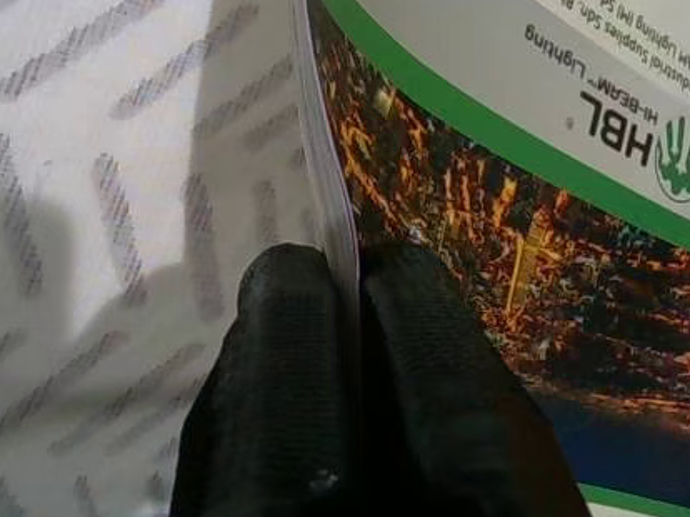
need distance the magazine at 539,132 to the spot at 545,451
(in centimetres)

9.0 centimetres

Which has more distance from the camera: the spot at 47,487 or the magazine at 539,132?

the magazine at 539,132

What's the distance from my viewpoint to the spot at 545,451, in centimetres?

6.3 centimetres

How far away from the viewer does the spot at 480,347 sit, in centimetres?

7.0 centimetres

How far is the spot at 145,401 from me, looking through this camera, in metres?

0.122 metres

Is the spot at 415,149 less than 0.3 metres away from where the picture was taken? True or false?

true

